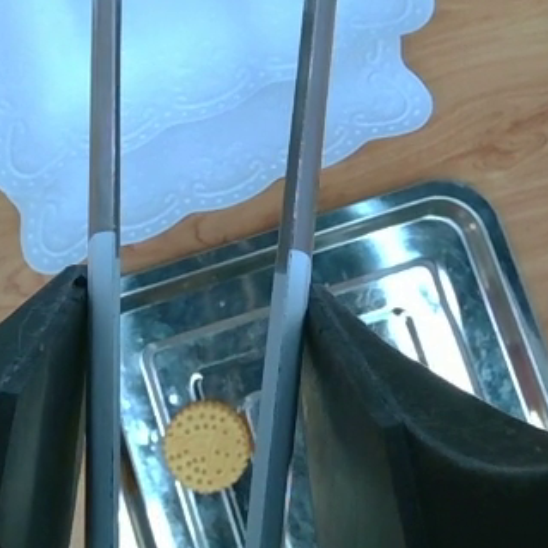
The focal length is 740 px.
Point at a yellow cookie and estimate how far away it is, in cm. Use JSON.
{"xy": [207, 435], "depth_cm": 41.0}
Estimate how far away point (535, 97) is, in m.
0.441
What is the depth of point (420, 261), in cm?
42.8
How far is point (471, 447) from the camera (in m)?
0.069
